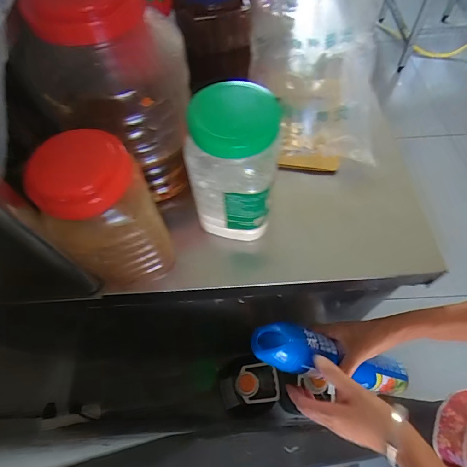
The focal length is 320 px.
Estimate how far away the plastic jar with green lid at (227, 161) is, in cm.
38.8
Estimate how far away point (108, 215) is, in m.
0.314
